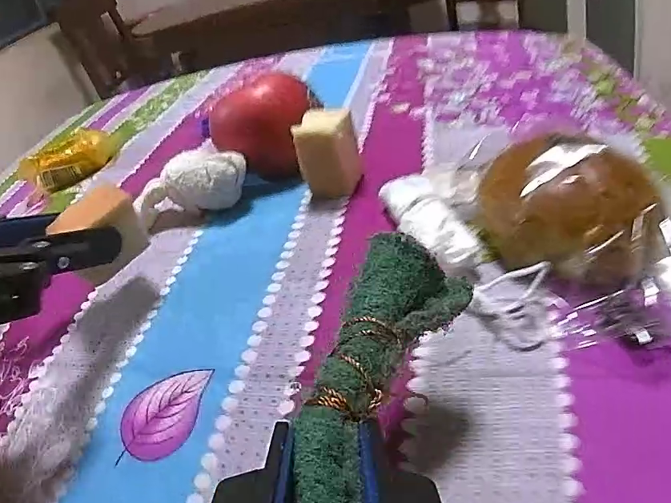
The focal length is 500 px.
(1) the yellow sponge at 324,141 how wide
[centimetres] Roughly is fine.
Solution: 4 centimetres
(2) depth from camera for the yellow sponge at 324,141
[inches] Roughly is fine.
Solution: 11 inches
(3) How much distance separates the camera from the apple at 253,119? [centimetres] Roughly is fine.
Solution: 30 centimetres
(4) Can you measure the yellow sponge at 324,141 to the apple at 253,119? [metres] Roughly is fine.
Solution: 0.06 metres
